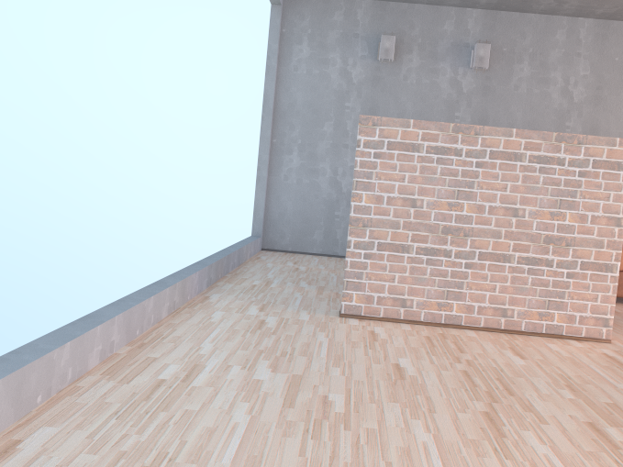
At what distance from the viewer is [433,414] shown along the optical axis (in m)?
2.52

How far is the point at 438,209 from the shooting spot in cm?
421

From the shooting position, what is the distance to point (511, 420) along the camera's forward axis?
2529mm

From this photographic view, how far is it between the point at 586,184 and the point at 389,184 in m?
1.01

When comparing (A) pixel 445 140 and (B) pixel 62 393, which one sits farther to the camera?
(A) pixel 445 140

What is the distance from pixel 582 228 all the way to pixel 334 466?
2658 mm

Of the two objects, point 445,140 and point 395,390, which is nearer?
point 395,390

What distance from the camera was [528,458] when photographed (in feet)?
7.11

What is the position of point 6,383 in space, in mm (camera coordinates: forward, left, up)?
(2007, 753, -372)

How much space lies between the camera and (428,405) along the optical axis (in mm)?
2628

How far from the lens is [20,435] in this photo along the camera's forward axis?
78.2 inches

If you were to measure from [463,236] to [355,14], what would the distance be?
4.15 meters

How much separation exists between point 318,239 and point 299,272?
5.44 feet

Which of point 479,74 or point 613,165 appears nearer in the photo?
point 613,165

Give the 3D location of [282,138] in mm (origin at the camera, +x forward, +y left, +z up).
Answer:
(7876, 283, 911)

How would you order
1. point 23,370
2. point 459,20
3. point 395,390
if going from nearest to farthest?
point 23,370, point 395,390, point 459,20

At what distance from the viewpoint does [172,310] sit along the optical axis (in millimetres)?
3929

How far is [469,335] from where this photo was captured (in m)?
4.06

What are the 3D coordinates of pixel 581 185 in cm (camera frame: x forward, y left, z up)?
(417, -138, 24)

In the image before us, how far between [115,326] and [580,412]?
5.42 ft

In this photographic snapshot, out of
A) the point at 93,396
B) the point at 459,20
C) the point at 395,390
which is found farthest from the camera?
the point at 459,20

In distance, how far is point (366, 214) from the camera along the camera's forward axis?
13.9 ft

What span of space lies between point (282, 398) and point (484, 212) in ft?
6.66
